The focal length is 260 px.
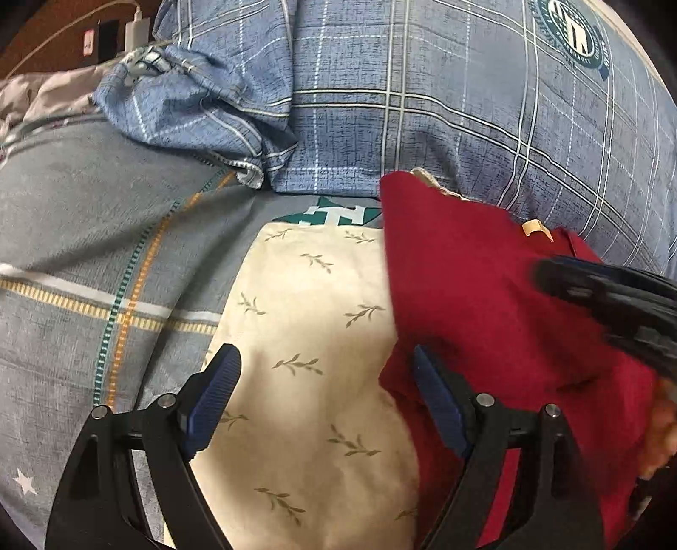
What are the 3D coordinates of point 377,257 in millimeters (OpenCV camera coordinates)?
(29, -13, 195)

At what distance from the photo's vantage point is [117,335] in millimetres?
108

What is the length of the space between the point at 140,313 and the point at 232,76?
22.7 centimetres

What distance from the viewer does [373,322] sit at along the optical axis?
0.511ft

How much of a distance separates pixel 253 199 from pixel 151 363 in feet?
0.59

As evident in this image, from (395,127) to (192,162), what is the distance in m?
0.19

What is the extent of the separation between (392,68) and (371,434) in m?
0.29

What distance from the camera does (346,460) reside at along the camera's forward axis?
10.3 centimetres

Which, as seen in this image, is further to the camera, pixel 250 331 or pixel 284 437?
pixel 250 331

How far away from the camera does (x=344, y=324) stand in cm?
15.5

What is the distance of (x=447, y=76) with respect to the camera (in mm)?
187

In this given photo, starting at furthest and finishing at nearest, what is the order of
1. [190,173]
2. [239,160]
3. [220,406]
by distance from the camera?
[239,160]
[190,173]
[220,406]

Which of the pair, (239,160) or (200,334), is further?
(239,160)

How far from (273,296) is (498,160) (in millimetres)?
256

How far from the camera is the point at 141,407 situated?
112mm

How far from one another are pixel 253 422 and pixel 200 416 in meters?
0.06

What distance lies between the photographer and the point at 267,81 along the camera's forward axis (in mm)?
197

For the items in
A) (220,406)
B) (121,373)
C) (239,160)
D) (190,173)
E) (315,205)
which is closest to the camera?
(220,406)

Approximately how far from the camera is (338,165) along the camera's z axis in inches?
10.54

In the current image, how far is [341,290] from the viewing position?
172 millimetres

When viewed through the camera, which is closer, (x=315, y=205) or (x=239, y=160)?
(x=239, y=160)

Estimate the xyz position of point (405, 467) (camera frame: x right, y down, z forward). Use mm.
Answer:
(33, 93, 98)

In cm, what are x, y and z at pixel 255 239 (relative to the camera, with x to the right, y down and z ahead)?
(-7.0, -3.0, 21.2)
